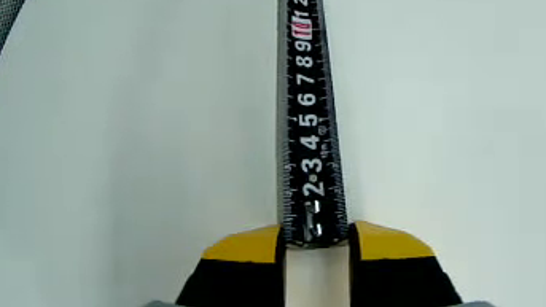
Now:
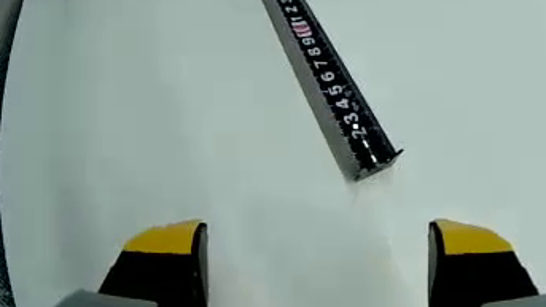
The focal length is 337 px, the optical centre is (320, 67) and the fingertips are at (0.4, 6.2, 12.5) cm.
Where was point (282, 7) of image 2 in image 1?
out of view
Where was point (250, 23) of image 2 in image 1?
[262, 0]
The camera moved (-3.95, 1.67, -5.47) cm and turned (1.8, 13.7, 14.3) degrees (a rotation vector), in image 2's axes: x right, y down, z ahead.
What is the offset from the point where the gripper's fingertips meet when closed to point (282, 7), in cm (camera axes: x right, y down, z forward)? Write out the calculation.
Same point in image 1: out of view, so can't triangulate
Estimated depth: about 22.7 cm
Right of the camera: about -2.6 cm
Down from the camera: about -4.2 cm
From the fingertips = (right, down, depth) - fingertips = (-2.6, -4.2, 22.7) - (0.4, 6.2, 12.5) = (-3.0, -10.4, 10.2) cm
Is that point where the fingertips would close? no
